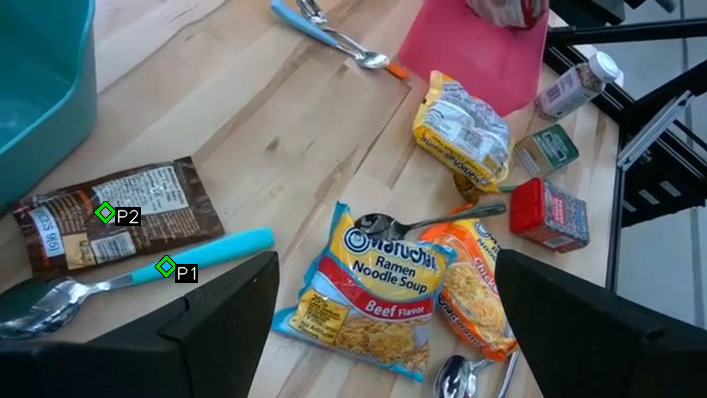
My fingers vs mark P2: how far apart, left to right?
0.194 m left
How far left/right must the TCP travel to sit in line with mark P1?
0.152 m left
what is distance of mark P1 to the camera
0.265 m
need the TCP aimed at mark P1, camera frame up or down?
down
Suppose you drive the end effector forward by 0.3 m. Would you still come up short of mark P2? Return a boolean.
false
